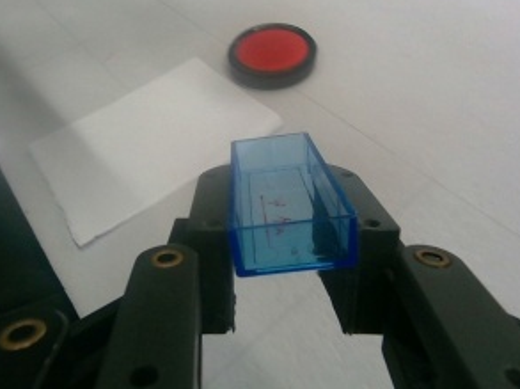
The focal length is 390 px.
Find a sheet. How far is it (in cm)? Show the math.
Position in the image: (153, 146)
Edges: (55, 194), (244, 96)
Apparent span = √((244 − 55)² + (194 − 96)²) = 213 px
Physical span ≈ 14.7 cm
Distance from the camera = focal length × physical span ÷ apparent span = 390 × 14.7 ÷ 213 = 26.9 cm
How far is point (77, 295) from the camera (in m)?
0.21
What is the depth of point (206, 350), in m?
0.18
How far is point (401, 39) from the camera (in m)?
0.31
